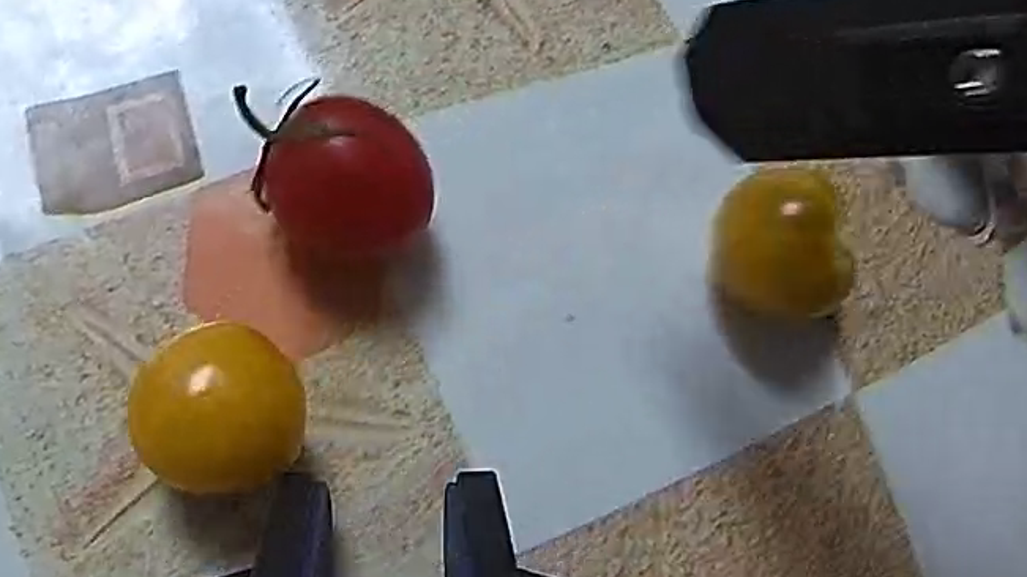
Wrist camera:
the yellow tomato at x=218, y=410 grip opening:
2 cm
